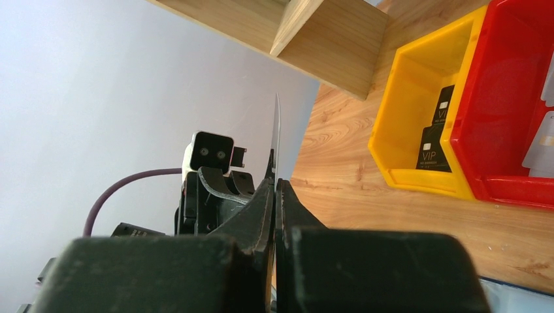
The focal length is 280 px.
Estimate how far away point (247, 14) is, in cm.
49.6
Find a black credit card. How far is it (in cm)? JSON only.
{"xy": [441, 102], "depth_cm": 36.5}
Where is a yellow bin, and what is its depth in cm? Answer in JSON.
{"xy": [432, 63], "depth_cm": 35.9}
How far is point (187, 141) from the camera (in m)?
0.77
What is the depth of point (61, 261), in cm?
3.3
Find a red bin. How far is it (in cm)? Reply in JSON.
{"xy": [502, 110], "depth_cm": 25.0}
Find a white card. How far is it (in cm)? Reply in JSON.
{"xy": [539, 158], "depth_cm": 24.0}
